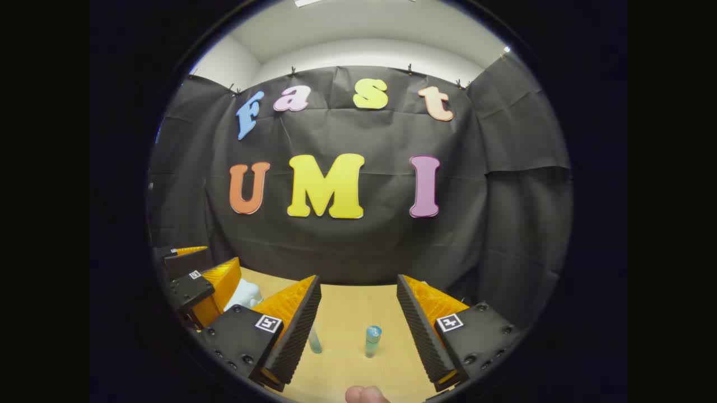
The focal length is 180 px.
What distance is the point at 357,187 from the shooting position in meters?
0.76

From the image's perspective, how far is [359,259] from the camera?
2.599ft

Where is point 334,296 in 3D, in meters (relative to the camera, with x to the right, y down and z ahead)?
(-0.081, 0.364, 0.696)

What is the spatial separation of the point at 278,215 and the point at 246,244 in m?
0.26

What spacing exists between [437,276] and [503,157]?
75.1cm

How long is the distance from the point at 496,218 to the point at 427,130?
23.36 inches

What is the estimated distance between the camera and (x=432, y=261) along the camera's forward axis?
0.79 m

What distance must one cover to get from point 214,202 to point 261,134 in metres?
0.49

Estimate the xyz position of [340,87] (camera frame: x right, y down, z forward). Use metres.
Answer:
(-0.074, -0.791, 0.743)

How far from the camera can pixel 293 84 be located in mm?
780

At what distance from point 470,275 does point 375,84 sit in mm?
1273

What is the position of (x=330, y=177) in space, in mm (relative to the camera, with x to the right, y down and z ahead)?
(-100, -198, 764)

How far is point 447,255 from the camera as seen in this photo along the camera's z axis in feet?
2.56

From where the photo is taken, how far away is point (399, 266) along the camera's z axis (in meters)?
0.79

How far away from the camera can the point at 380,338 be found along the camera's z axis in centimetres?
43.4

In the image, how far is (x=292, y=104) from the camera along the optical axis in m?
0.78

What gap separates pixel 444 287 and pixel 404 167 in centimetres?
69.6

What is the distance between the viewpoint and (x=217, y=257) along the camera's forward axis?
2.782 ft
